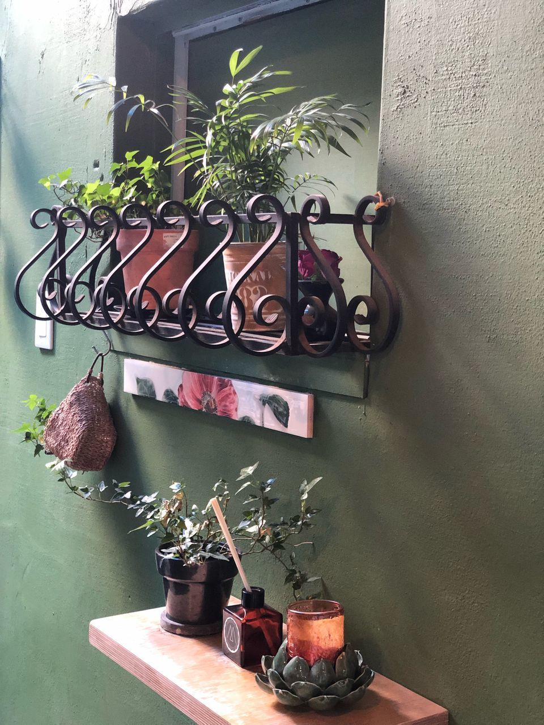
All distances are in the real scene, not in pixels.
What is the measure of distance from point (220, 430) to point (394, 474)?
1.34 feet

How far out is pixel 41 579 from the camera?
1896 millimetres

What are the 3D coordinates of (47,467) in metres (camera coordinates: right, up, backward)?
(-0.45, -0.21, -1.54)

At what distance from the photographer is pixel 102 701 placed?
1.68 meters

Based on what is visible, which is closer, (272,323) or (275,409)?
(272,323)

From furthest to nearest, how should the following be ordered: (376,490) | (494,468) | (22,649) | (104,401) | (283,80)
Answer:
(22,649) → (104,401) → (283,80) → (376,490) → (494,468)

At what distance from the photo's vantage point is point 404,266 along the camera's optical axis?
0.99 metres

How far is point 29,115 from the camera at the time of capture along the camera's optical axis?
1.86m

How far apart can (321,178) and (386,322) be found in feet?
1.02

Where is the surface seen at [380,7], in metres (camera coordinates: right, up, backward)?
(0.17, 0.55, -1.17)

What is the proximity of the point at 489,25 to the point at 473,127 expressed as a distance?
11 cm

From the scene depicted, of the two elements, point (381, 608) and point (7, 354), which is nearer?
point (381, 608)

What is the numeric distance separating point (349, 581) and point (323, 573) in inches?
2.1

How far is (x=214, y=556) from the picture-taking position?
3.70ft

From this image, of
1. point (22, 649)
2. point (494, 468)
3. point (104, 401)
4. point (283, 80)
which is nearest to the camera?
point (494, 468)

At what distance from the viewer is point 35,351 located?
187 cm

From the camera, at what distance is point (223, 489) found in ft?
4.41

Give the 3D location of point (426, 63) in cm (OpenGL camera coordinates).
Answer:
(19, 37, -95)

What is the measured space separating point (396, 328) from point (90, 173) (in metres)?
0.91

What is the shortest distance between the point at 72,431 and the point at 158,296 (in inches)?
18.8

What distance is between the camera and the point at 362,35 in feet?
3.92

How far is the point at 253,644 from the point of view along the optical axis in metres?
1.05

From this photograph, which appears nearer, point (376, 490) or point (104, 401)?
point (376, 490)
